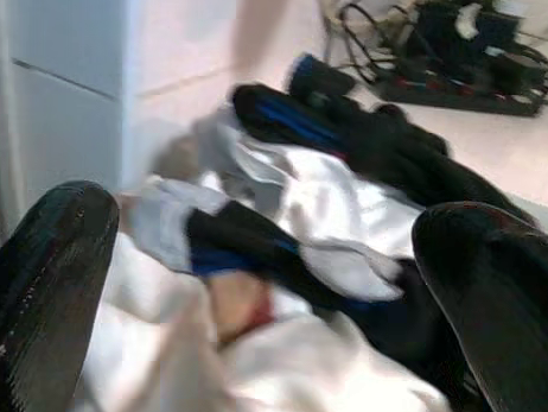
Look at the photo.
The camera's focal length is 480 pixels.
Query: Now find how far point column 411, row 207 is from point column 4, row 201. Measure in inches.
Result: Around 15.3 in
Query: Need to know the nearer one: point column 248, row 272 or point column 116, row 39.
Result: Point column 248, row 272
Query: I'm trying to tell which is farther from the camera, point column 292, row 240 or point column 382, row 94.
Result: Point column 382, row 94
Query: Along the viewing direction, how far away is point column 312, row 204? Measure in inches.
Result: Around 10.8 in
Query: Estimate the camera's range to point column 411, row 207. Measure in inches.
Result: Around 11.6 in
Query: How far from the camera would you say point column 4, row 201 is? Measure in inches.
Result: Around 18.2 in
